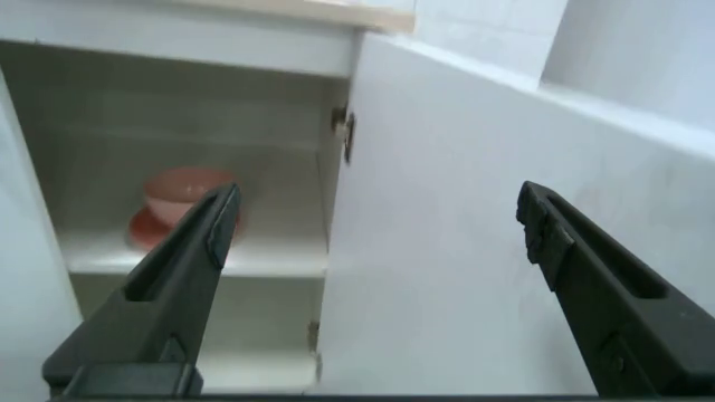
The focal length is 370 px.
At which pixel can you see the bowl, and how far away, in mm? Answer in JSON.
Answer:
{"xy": [179, 193], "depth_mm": 612}

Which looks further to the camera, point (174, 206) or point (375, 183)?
point (174, 206)

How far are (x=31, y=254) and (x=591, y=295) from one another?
0.586 meters

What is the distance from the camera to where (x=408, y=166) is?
29.9cm

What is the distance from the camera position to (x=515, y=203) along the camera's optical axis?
0.191 m

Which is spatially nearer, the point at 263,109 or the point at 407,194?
the point at 407,194

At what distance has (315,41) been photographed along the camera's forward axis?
38.6cm

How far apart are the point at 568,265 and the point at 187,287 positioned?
95 millimetres

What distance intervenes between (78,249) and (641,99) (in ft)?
3.430

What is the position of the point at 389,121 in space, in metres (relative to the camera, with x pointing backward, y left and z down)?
(-0.328, -0.026, -0.078)

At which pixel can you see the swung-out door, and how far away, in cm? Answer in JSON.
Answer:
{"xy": [469, 223], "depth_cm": 22.8}

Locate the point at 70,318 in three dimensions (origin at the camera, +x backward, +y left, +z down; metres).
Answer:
(-0.517, 0.410, 0.155)

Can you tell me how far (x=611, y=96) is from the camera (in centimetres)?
80.9

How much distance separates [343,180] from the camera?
459 millimetres

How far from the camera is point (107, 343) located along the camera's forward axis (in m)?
0.065

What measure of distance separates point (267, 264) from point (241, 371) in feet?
0.926

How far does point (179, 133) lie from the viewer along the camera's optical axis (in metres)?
0.850

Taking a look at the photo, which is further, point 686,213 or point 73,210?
point 73,210

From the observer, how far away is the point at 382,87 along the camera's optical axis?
0.338 metres
